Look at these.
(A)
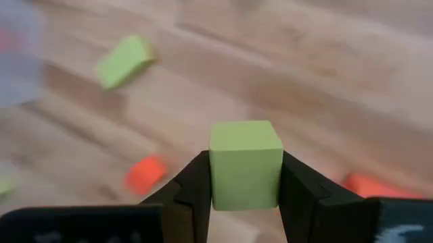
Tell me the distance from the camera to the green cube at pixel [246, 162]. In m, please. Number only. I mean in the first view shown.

0.086

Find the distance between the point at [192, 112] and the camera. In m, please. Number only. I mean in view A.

0.233

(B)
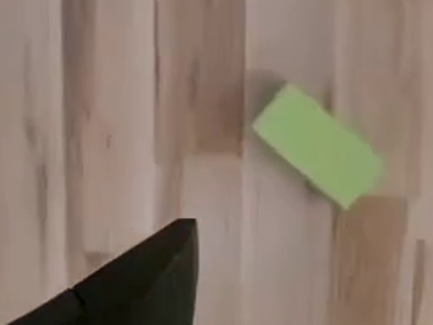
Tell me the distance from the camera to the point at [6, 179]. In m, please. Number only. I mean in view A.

0.393

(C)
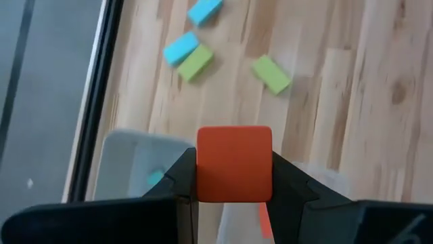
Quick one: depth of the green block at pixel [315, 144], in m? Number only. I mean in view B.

0.256

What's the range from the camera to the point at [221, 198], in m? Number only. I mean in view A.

0.093

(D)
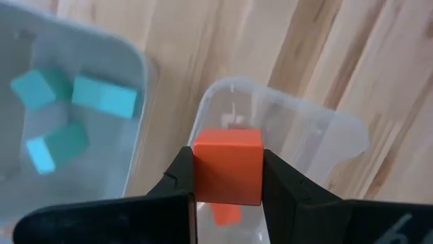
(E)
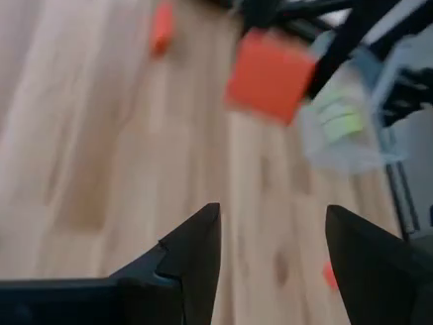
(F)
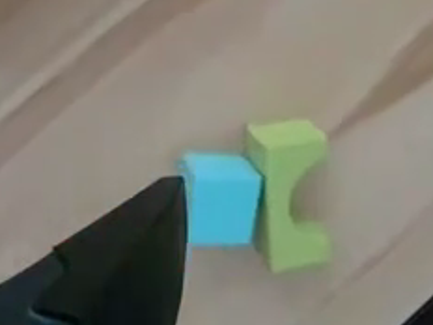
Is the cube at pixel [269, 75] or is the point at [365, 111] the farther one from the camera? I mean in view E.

point at [365, 111]

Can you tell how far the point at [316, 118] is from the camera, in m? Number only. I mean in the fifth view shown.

0.489

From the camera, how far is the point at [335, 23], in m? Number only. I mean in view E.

0.630

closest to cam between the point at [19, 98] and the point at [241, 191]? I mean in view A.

point at [241, 191]

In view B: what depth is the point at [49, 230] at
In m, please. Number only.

0.286

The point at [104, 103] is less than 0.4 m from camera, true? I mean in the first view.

Yes

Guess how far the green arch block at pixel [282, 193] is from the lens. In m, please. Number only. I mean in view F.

0.263

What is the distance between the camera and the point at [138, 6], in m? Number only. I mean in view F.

0.251

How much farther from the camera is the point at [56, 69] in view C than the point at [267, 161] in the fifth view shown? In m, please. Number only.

0.986

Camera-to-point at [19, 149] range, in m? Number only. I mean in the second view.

0.282

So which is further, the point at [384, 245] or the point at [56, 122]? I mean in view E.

point at [56, 122]

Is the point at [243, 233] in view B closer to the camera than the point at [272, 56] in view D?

No

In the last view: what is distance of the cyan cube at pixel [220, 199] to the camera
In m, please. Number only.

0.258

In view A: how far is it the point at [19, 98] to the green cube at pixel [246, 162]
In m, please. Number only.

0.331

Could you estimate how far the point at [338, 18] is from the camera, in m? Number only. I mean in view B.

0.261

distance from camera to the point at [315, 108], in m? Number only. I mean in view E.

0.499

